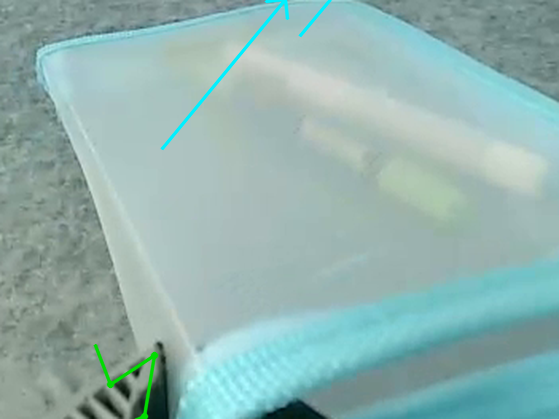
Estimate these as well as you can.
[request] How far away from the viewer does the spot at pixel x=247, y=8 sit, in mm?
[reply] 292
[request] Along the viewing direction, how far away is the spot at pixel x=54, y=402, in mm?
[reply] 199
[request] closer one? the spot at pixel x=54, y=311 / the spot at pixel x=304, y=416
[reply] spot at pixel x=304, y=416
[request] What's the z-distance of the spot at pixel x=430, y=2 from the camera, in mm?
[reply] 313
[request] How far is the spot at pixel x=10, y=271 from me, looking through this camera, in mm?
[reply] 231
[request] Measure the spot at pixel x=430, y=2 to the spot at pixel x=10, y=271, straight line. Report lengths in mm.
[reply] 203
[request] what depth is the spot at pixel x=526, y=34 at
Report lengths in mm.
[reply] 295
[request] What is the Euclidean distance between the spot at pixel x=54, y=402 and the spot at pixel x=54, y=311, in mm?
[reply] 32
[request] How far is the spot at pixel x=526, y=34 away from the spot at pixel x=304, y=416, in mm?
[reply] 231
